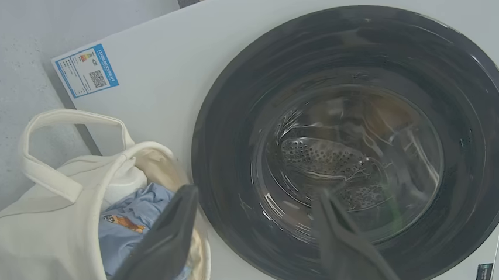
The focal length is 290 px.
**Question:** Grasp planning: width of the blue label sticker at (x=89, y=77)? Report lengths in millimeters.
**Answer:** 64 millimeters

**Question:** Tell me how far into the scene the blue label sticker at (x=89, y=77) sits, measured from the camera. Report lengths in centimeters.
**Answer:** 45.5 centimeters

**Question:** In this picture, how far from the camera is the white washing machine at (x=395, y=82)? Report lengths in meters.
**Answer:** 0.375 meters

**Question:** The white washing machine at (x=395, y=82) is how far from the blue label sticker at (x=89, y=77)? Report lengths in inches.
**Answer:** 18.2 inches

